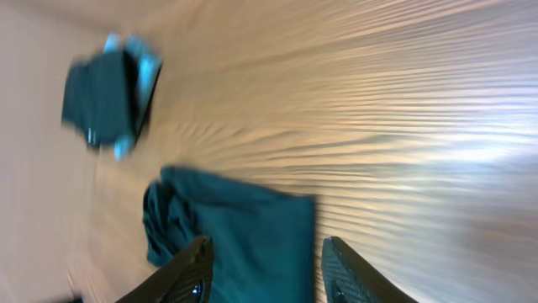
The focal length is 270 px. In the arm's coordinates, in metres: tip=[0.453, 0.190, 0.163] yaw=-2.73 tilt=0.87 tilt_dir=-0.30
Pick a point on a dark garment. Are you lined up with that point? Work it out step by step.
Dark garment: pixel (256, 220)
Where the gripper would land if lowered straight down: (407, 208)
Error right in the picture: about -0.155 m
Error up in the picture: about -0.024 m
Picture right, in the arm's axes = (cos(yaw), sin(yaw)) = (cos(-2.73), sin(-2.73)) = (-0.916, -0.400)
Picture up, in the arm's axes = (-sin(yaw), cos(yaw)) = (0.400, -0.916)
Move = error right * picture right + error up * picture up = -0.155 * (-0.916, -0.400) + (-0.024) * (0.400, -0.916) = (0.132, 0.084) m
New position = tip + move = (0.453, 0.190) + (0.132, 0.084) = (0.585, 0.274) m
Distance to move = sqrt(0.132^2 + 0.084^2) = 0.156 m
Lined up (within 0.02 m)? 0.156 >= 0.02, so no
